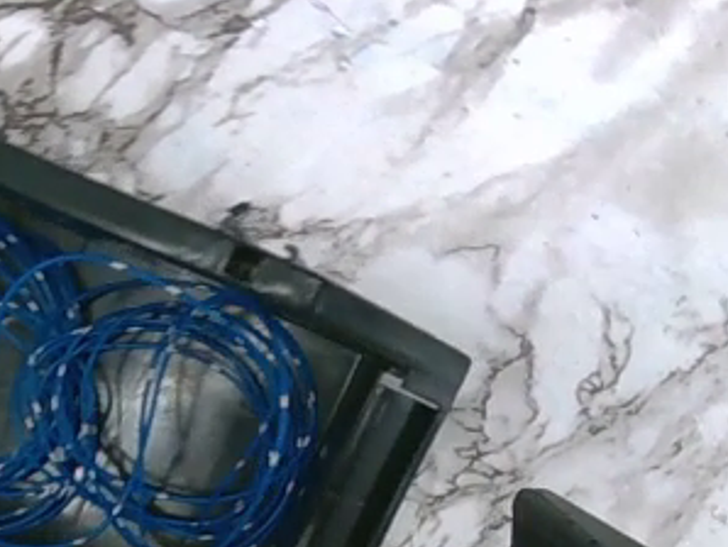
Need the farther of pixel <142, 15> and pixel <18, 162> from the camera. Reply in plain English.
Checking pixel <142, 15> against pixel <18, 162>, the farther from the camera turns out to be pixel <142, 15>.
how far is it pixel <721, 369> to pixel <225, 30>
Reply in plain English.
The real-world distance between pixel <721, 369> and pixel <225, 30> is approximately 170 mm.
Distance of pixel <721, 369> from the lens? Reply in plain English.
In camera coordinates, pixel <721, 369> has a depth of 276 mm.
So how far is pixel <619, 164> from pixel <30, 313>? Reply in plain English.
In the real scene, pixel <619, 164> and pixel <30, 313> are separated by 170 mm, point to point.
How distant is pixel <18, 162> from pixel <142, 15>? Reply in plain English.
Between pixel <142, 15> and pixel <18, 162>, the distance is 97 mm.
